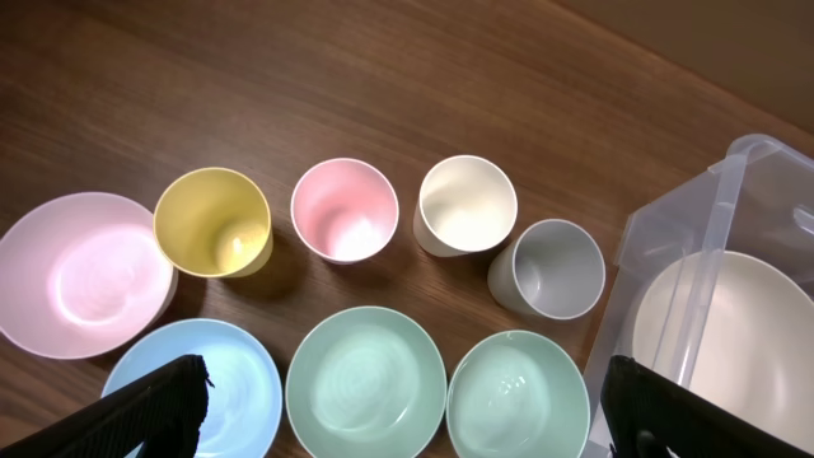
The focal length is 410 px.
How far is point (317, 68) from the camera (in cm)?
41.2
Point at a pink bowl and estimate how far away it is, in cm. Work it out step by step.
Position in the image: (89, 279)
Edges: (88, 192), (88, 356)
Apparent span = 356 - 192 = 164 px
Actual span ≈ 12.7 cm
Distance from the camera = focal length · actual span / apparent span = 410 · 12.7 / 164 = 31.8 cm
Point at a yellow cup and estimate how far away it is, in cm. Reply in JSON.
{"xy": [213, 215], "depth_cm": 33.9}
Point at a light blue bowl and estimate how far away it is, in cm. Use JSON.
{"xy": [242, 424], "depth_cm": 32.6}
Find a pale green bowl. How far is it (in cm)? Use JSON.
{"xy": [365, 382], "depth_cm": 34.8}
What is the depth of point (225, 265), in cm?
35.4
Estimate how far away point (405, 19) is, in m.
0.443
